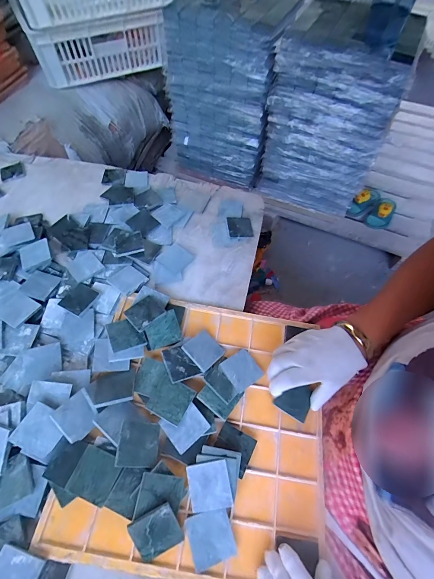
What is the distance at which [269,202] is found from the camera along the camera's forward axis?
1.24m

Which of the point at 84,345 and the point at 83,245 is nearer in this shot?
the point at 84,345

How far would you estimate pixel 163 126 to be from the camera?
1209 millimetres

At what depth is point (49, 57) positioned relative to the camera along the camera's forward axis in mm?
817

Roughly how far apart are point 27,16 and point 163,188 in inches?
23.90

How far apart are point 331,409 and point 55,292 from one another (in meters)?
0.46

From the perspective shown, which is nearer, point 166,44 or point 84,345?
point 84,345

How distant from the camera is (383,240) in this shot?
45.23 inches

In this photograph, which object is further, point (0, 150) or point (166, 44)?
point (166, 44)

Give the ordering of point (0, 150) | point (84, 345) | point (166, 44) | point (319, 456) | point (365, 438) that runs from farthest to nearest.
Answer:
point (166, 44)
point (0, 150)
point (84, 345)
point (319, 456)
point (365, 438)

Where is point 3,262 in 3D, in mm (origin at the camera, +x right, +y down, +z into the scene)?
(-361, -46, 487)

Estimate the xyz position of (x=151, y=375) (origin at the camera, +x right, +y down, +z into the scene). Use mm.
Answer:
(-92, 121, 402)

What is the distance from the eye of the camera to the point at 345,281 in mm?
1116

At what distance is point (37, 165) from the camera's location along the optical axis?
0.66 metres

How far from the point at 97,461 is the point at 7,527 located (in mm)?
121

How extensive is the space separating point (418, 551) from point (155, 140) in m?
1.42

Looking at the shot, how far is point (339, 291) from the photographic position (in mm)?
1103

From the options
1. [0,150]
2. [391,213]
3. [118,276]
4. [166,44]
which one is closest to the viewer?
[118,276]

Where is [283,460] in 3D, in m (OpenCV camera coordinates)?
(0.088, 0.225, 0.379)

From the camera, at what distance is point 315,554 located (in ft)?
1.09

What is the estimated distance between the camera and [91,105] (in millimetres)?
913

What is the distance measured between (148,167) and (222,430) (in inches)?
45.03

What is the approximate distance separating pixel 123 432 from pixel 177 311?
186mm
